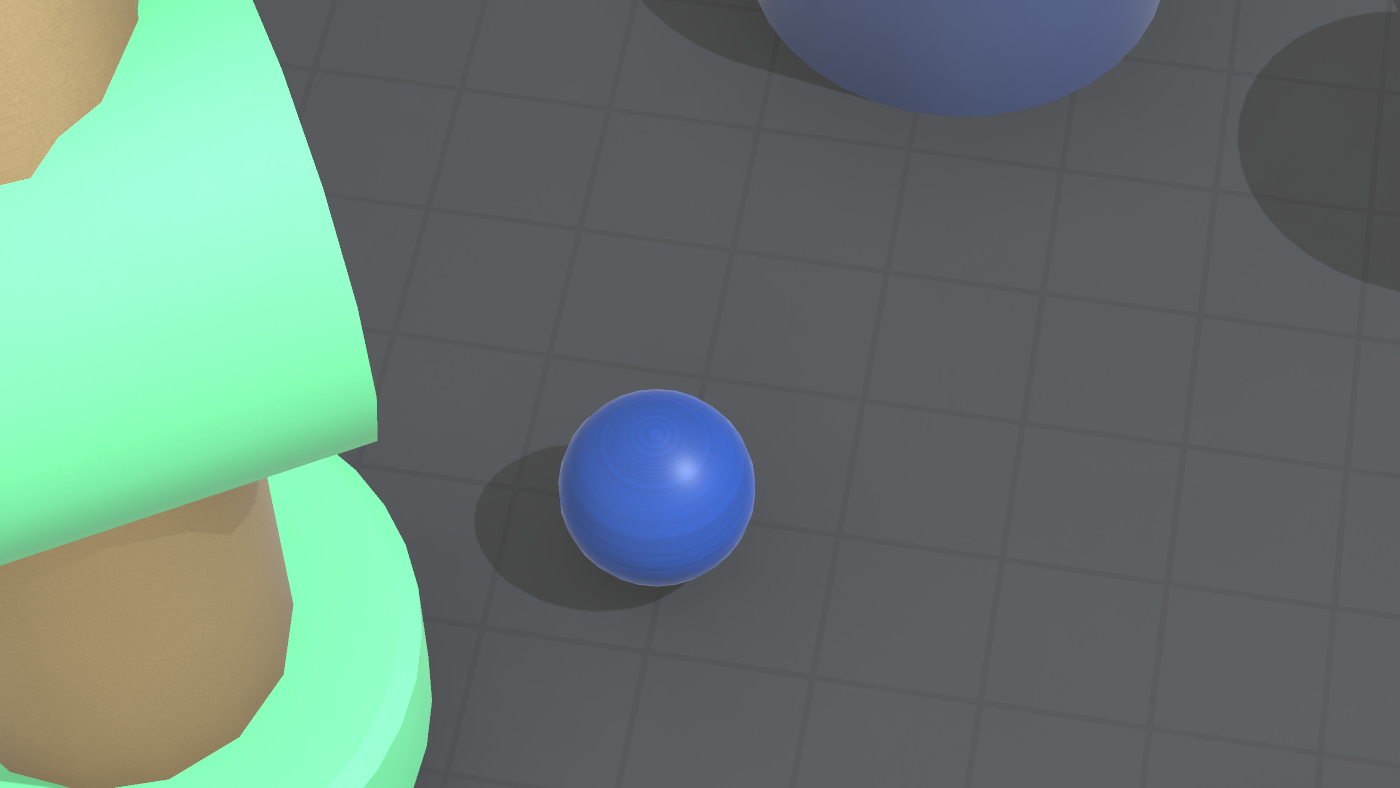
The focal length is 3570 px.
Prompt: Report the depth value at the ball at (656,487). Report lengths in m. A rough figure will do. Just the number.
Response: 0.70

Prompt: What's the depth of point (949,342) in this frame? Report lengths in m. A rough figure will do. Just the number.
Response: 0.77

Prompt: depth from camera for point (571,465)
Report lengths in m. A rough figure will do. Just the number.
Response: 0.71

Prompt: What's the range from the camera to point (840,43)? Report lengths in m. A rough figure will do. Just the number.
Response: 0.79

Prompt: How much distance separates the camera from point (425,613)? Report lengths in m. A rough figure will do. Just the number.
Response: 0.73

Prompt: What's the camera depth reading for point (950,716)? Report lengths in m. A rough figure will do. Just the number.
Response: 0.71

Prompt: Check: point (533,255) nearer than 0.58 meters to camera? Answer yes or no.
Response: no

